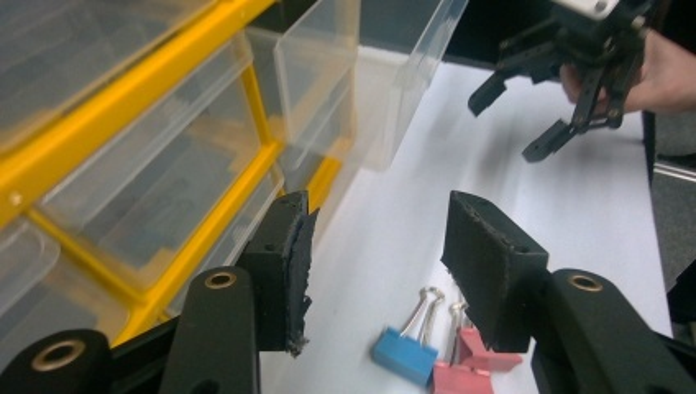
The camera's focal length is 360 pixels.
### Depth reading at point (563, 160)? (in centimeters) Leave out the unit.
39.6

### Quick one: depth of point (350, 329)? (in centimeters) Leave out the unit.
28.8

### How far away does point (61, 184) sit from the point where this was shot? (in centimeters) Leave out the unit.
12.0

